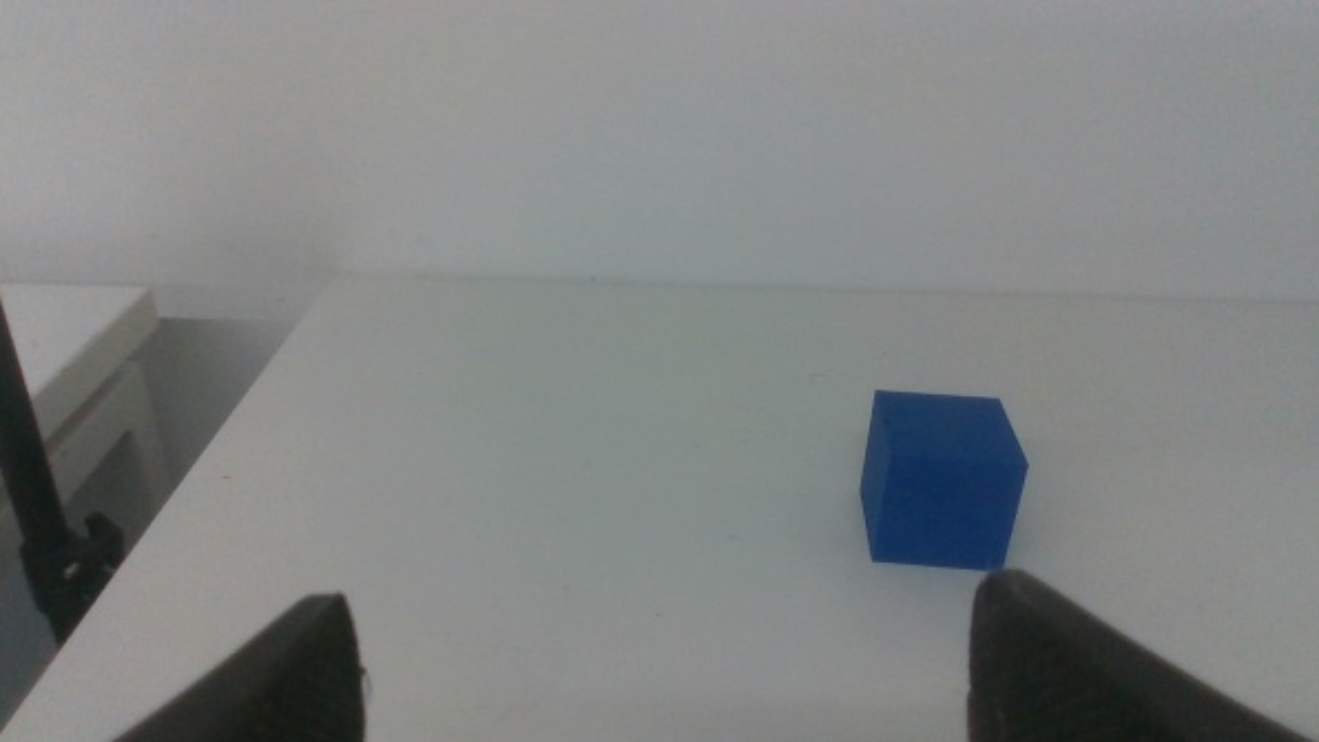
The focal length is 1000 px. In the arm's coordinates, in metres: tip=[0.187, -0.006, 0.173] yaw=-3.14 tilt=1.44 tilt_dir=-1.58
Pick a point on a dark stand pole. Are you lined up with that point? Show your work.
Dark stand pole: pixel (14, 421)
Going straight down, the gripper lands: below the image
Gap right in the image ≈ -0.245 m
Gap up in the image ≈ 0.253 m
Image right, in the arm's axes = (cos(yaw), sin(yaw)) = (cos(-3.14), sin(-3.14)) = (-1.000, -0.002)
Image up, in the arm's axes = (-sin(yaw), cos(yaw)) = (0.002, -1.000)
Move = gap right * image right + gap up * image up = -0.245 * (-1.000, -0.002) + 0.253 * (0.002, -1.000) = (0.246, -0.253) m
New position = tip + move = (0.187, -0.006) + (0.246, -0.253) = (0.433, -0.259) m
Distance to move = sqrt(0.246^2 + (-0.253)^2) = 0.353 m
Lined up (within 0.02 m)? 0.353 >= 0.02, so no
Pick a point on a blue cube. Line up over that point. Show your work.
Blue cube: pixel (941, 479)
Going straight down, the gripper lands: below the image
Gap right in the image ≈ 0.111 m
Gap up in the image ≈ 0.217 m
Image right, in the arm's axes = (cos(yaw), sin(yaw)) = (cos(-3.14), sin(-3.14)) = (-1.000, -0.002)
Image up, in the arm's axes = (-sin(yaw), cos(yaw)) = (0.002, -1.000)
Move = gap right * image right + gap up * image up = 0.111 * (-1.000, -0.002) + 0.217 * (0.002, -1.000) = (-0.111, -0.217) m
New position = tip + move = (0.187, -0.006) + (-0.111, -0.217) = (0.076, -0.223) m
Distance to move = sqrt((-0.111)^2 + (-0.217)^2) = 0.244 m
Lined up before moving (within 0.02 m)? 0.244 >= 0.02, so no
